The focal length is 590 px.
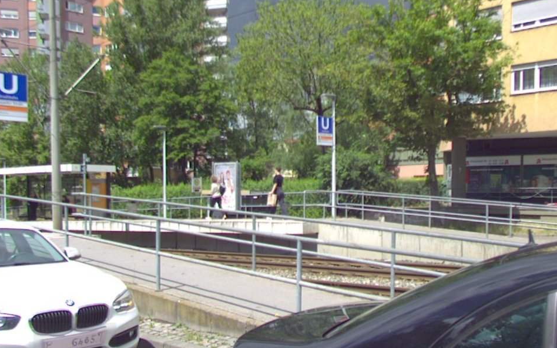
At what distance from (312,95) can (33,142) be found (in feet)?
104

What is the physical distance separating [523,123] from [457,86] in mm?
4392

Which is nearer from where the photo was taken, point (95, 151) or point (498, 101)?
point (498, 101)

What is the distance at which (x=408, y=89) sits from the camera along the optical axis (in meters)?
25.5

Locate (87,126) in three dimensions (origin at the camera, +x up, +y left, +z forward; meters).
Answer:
(4.37, 18.24, 57.02)

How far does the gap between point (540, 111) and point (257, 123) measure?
42.6m

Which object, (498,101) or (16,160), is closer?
(498,101)

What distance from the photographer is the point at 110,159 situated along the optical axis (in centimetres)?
5433

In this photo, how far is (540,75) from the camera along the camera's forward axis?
26038 mm

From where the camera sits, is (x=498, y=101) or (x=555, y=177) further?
(x=555, y=177)

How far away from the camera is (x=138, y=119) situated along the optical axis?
6033cm

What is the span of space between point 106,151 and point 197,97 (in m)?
9.79

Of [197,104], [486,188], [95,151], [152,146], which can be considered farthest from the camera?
[95,151]

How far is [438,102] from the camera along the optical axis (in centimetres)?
2341

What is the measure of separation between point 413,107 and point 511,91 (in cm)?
498

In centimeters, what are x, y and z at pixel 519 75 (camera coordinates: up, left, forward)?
(432, -1092, 2655)

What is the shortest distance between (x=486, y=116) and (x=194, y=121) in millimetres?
30912

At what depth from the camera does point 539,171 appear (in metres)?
29.4

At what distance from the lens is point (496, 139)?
2951 cm

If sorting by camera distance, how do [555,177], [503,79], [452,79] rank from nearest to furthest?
[452,79], [503,79], [555,177]

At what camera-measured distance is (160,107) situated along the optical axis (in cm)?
5327

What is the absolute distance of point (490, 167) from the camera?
3096 cm

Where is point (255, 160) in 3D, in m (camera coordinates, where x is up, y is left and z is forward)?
(1.12, 2.12, 53.78)
